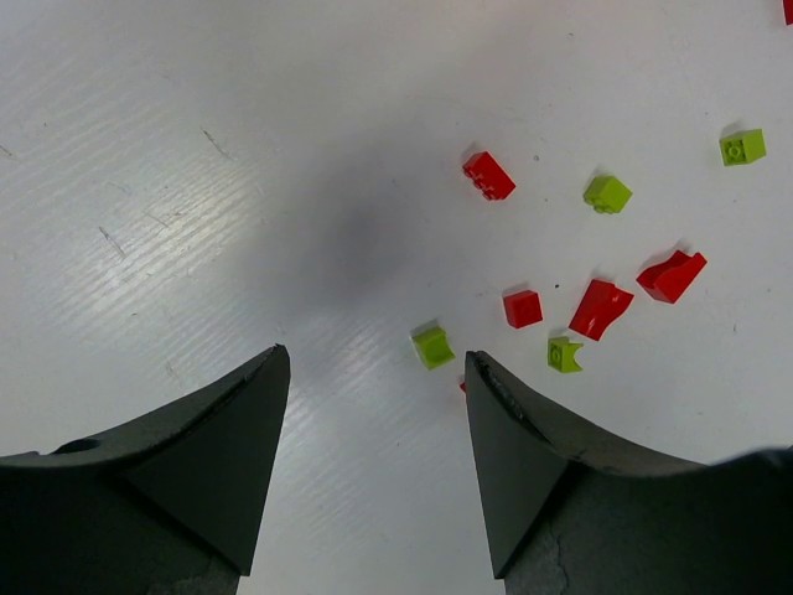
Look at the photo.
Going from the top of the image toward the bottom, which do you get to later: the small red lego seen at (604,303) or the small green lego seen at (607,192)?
The small red lego.
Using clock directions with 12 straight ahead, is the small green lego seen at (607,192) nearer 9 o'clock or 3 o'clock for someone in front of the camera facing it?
9 o'clock.
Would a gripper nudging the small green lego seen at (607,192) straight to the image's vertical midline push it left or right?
Left.
